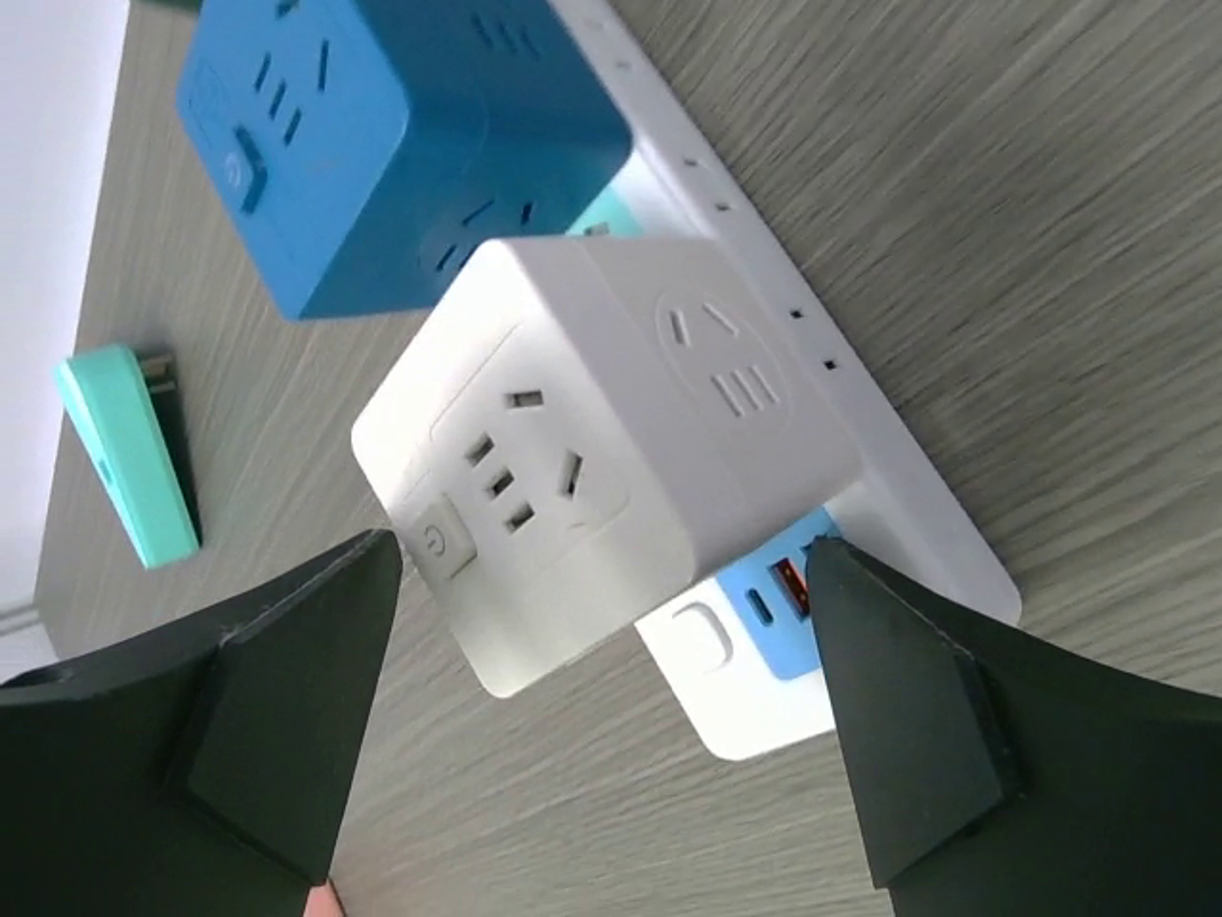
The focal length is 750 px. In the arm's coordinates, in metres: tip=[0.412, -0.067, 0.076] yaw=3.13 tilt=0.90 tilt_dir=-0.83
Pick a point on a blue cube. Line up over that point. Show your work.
Blue cube: pixel (392, 132)
Spot straight below the gripper: (599, 547)
Offset right in the image ≈ -0.017 m
Offset up in the image ≈ 0.075 m
Image right, in the arm's axes = (cos(yaw), sin(yaw)) = (cos(3.13), sin(3.13)) = (-1.000, 0.012)
Image up, in the arm's axes = (-sin(yaw), cos(yaw)) = (-0.012, -1.000)
Move = offset right × image right + offset up × image up = -0.017 × (-1.000, 0.012) + 0.075 × (-0.012, -1.000) = (0.016, -0.075) m
Goal = tip + move = (0.412, -0.067) + (0.016, -0.075) = (0.428, -0.142) m
Length of the move = √(0.016² + (-0.075)²) = 0.077 m
Lined up already (within 0.02 m)? 0.077 ≥ 0.02, so no
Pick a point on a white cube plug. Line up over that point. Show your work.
White cube plug: pixel (611, 440)
Spot straight below the gripper: (599, 547)
Offset right in the image ≈ 0.027 m
Offset up in the image ≈ 0.031 m
Image right, in the arm's axes = (cos(yaw), sin(yaw)) = (cos(3.13), sin(3.13)) = (-1.000, 0.012)
Image up, in the arm's axes = (-sin(yaw), cos(yaw)) = (-0.012, -1.000)
Move = offset right × image right + offset up × image up = 0.027 × (-1.000, 0.012) + 0.031 × (-0.012, -1.000) = (-0.027, -0.031) m
Goal = tip + move = (0.412, -0.067) + (-0.027, -0.031) = (0.385, -0.098) m
Length of the move = √((-0.027)² + (-0.031)²) = 0.041 m
Lined up already (within 0.02 m)? 0.041 ≥ 0.02, so no
